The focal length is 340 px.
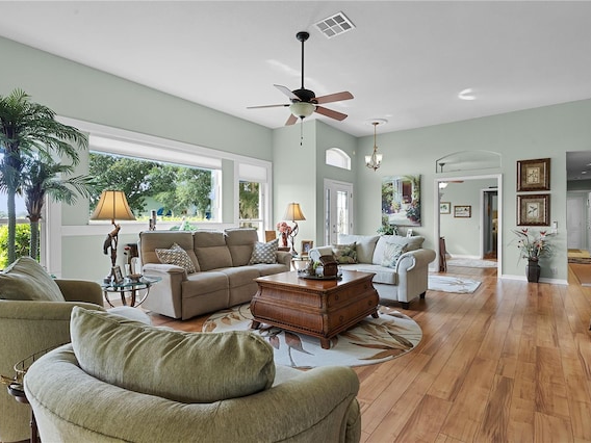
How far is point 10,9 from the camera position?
3167 mm

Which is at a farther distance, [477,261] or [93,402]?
[477,261]

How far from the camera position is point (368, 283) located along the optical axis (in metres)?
3.71

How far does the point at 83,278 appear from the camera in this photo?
4.34m

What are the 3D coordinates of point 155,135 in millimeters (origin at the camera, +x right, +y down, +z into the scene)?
(-2112, -1295, 5120)

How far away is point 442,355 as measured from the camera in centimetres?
290

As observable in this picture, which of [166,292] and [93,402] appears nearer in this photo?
[93,402]

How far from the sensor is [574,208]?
1190 cm

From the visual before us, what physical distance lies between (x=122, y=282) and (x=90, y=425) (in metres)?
2.65

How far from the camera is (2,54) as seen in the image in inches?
144

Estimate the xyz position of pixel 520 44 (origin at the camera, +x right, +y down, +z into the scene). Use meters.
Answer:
(2.54, -2.00, 3.89)

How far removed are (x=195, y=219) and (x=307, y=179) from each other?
7.53 ft

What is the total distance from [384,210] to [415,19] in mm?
4862

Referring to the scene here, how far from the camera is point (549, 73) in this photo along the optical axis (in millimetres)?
4695

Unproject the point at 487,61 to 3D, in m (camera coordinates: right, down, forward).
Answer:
(2.40, -2.00, 4.31)

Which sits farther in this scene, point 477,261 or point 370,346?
point 477,261

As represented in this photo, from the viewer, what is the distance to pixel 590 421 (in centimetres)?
198

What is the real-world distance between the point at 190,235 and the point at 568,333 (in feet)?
14.4

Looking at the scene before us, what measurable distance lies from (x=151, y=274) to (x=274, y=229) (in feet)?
11.9

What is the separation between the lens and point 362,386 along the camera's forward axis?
7.75 ft

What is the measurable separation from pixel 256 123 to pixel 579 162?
7890 mm

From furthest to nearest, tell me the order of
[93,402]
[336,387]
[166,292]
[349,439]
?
[166,292] → [349,439] → [336,387] → [93,402]

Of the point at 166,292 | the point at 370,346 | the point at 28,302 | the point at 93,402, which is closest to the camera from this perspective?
the point at 93,402
